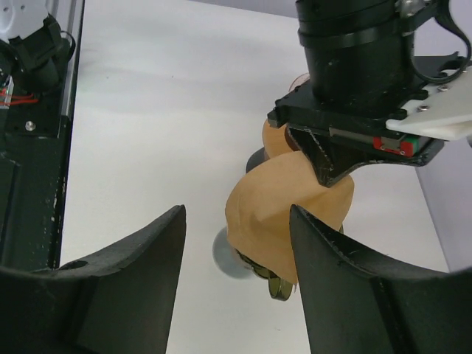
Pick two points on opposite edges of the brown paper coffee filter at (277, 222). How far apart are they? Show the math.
Real span: about 9.9 cm
Opposite edges: (254, 261), (311, 167)
Span in the image = sqrt((311 - 254)^2 + (261 - 167)^2) = 110 px
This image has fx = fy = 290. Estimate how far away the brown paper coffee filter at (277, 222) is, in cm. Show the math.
Distance from the camera = focal length * real span / span in the image = 290 * 9.9 / 110 = 26.1 cm
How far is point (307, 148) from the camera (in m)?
0.24
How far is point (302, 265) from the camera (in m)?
0.12
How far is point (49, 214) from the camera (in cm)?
41.8
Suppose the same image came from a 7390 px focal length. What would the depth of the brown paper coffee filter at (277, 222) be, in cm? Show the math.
Distance from the camera = focal length * real span / span in the image = 7390 * 9.9 / 110 = 665.1 cm
